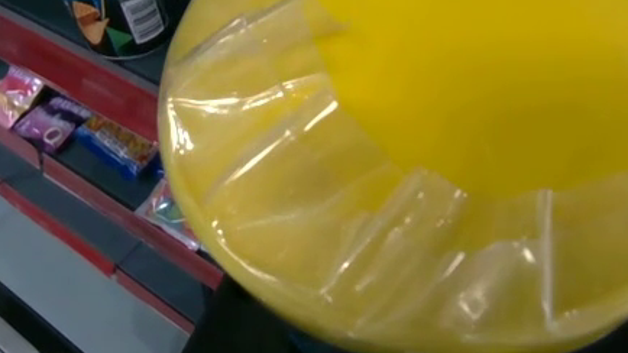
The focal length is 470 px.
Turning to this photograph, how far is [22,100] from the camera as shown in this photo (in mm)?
912

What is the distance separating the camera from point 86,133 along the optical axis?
0.85 m

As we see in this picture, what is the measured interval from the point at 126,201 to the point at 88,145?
140 mm

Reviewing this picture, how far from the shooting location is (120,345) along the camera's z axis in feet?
3.71

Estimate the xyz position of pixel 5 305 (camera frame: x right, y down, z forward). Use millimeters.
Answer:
(-253, 107, 413)

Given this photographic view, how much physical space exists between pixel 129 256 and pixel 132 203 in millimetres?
444

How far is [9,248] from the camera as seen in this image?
4.244ft

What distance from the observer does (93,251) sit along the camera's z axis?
47.58 inches

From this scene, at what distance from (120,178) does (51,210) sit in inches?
22.64

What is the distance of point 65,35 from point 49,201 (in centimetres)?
102.3

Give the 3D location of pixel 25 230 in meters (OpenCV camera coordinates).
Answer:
(-0.753, 0.143, 1.311)

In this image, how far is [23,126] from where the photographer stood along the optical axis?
0.89 meters

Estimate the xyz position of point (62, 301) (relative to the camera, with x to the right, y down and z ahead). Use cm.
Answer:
(-60.3, 30.4, 120.2)

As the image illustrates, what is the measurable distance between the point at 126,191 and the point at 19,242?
0.69 m

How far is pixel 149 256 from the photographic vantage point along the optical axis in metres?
1.17

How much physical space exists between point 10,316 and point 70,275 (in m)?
0.91

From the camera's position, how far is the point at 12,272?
1.26 meters

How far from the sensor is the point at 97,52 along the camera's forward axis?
36.2 centimetres
